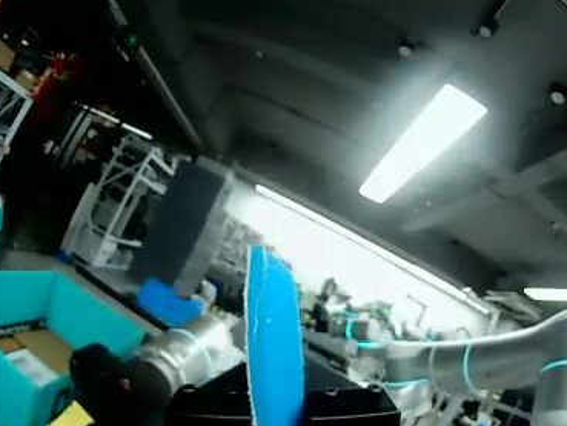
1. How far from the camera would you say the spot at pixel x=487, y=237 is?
The spot at pixel x=487, y=237 appears at a camera distance of 12.1 feet.
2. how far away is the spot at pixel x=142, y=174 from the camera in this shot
The estimated depth of the spot at pixel x=142, y=174 from the camera is 12.5 feet.
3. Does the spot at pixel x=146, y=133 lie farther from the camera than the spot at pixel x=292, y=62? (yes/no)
Yes
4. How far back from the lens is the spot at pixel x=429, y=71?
Seen from the camera, the spot at pixel x=429, y=71 lies at a depth of 7.3 feet.
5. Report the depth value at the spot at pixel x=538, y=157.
By my estimate, the spot at pixel x=538, y=157 is 6.4 feet from the camera.
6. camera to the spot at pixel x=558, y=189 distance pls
Measured from the camera, the spot at pixel x=558, y=189 is 7.2 feet away.
